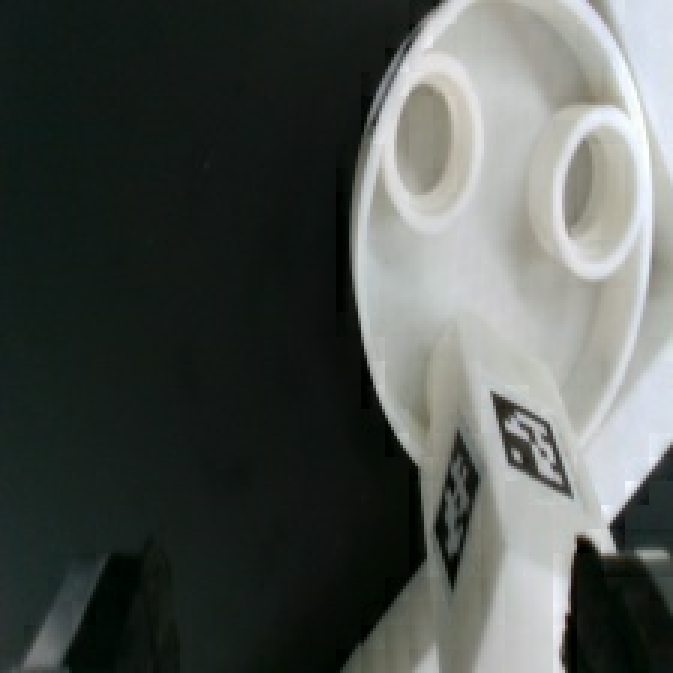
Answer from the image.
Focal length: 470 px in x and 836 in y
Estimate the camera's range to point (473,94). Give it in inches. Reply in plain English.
The camera is separated from point (473,94) by 6.1 inches.
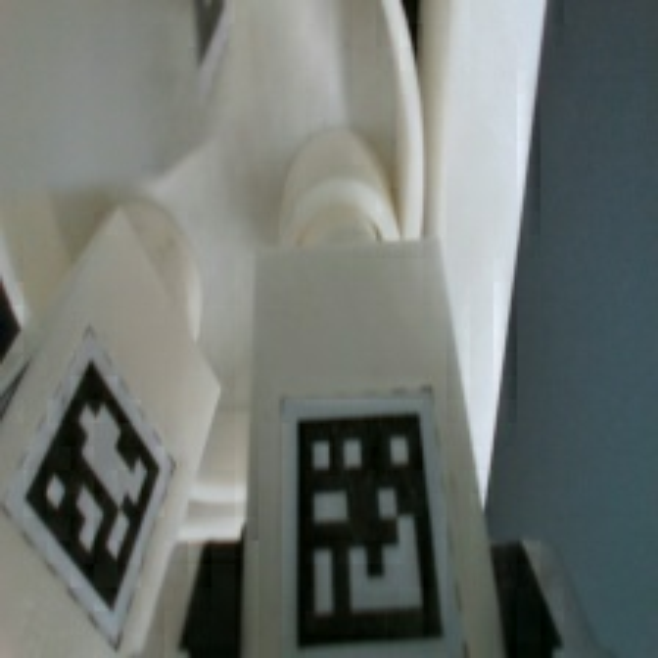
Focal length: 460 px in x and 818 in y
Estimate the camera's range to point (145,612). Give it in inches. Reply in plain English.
The camera is separated from point (145,612) by 3.7 inches.
